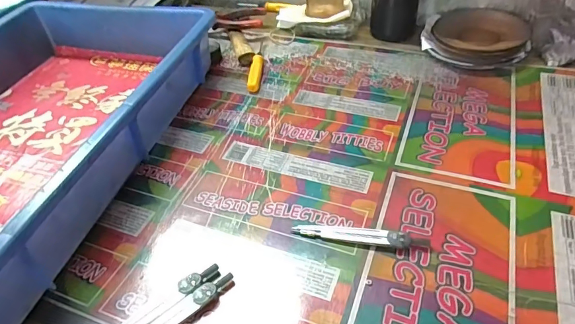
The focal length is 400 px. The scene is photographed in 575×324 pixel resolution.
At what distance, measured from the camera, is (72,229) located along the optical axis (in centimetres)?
32.6

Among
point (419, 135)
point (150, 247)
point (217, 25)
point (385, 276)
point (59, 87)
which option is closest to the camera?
point (385, 276)

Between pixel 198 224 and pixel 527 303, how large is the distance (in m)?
0.268

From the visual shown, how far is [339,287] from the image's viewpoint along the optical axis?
309 mm

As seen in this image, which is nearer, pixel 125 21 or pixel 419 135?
pixel 419 135

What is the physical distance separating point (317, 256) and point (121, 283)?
0.159 metres

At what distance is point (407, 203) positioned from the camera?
365 mm

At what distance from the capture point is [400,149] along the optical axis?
0.416 meters

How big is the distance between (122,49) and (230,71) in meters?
0.167

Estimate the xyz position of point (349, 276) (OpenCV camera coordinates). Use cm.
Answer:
(4.9, 9.0, 31.6)

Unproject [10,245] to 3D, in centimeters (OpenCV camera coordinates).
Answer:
(-18.0, 5.4, 26.1)

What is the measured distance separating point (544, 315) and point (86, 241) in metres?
0.366

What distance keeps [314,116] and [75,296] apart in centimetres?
29.6

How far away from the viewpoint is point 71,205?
0.315m

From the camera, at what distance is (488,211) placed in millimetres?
350

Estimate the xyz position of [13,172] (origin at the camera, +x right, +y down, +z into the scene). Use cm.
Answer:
(-28.5, 1.1, 41.8)

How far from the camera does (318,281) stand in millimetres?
314

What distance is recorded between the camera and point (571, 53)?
1.647ft

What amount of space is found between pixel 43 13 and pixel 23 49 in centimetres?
5.7

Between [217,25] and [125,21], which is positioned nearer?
[125,21]

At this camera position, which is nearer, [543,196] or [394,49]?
[543,196]

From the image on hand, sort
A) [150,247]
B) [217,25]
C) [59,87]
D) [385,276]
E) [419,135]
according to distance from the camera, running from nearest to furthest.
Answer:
[385,276], [150,247], [419,135], [59,87], [217,25]

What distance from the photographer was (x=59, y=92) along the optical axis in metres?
0.527
